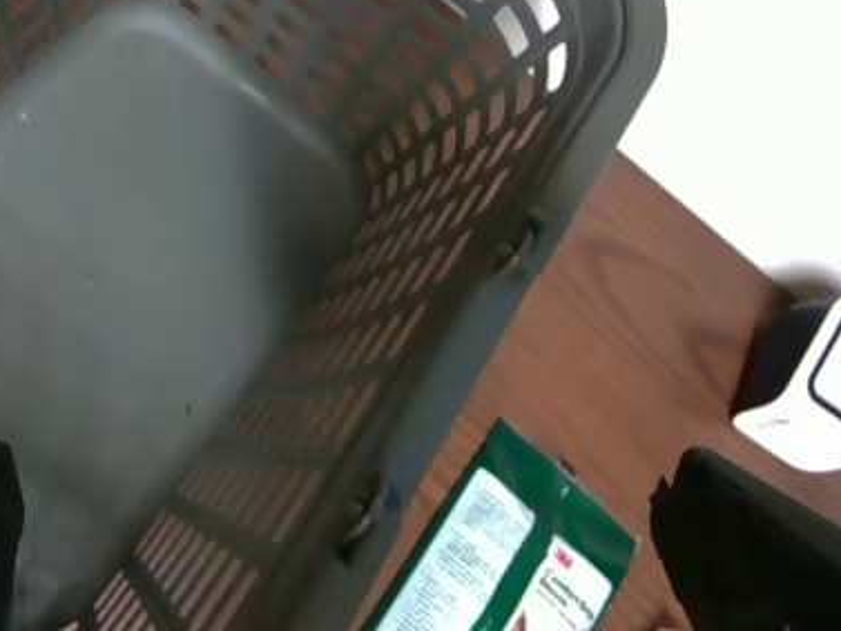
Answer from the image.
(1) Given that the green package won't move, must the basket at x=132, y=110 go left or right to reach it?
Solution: right
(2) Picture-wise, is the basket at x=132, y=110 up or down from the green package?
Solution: up
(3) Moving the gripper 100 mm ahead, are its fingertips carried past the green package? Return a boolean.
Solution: False
